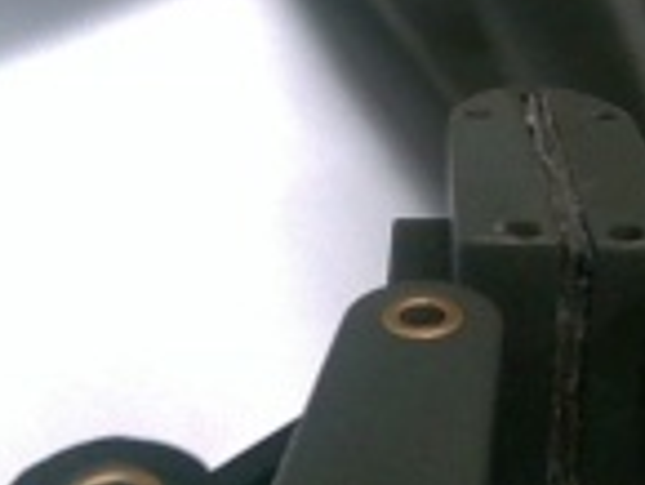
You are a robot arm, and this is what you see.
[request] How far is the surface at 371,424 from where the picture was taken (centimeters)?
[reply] About 6.6cm.
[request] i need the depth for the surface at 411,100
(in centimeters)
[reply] About 17.5cm.
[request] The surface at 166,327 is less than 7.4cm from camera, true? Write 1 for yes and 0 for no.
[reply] 0
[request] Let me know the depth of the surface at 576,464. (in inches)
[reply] About 3.3in.
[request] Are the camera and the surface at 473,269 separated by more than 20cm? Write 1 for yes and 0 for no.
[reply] 0
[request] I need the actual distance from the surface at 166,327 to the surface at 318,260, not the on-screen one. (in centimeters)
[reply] About 2.8cm.
